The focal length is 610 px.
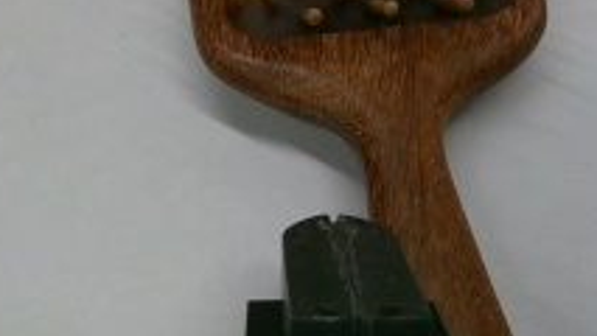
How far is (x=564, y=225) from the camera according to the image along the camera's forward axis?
5.14 inches

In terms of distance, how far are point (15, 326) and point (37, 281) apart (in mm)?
10

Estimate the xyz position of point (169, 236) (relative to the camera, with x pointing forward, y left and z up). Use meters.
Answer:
(0.129, 0.028, -0.015)

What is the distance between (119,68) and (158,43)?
12mm

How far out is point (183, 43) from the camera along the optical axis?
0.523 feet

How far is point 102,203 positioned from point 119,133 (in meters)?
0.019

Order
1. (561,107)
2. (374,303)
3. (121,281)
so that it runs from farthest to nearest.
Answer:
1. (561,107)
2. (121,281)
3. (374,303)

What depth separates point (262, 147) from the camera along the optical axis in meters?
0.142

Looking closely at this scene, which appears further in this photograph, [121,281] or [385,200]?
[121,281]

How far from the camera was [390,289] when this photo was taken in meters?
0.080

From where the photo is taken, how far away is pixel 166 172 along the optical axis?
5.44 inches

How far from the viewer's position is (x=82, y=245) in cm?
12.8

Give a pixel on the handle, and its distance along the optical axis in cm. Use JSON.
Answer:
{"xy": [419, 200], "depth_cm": 10.2}

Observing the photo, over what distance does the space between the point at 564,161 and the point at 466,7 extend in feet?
0.139

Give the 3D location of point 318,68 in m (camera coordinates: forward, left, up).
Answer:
(0.121, -0.004, 0.019)

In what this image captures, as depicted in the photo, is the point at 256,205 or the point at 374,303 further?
the point at 256,205

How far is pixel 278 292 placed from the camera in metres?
0.122

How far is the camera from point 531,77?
15.3 centimetres
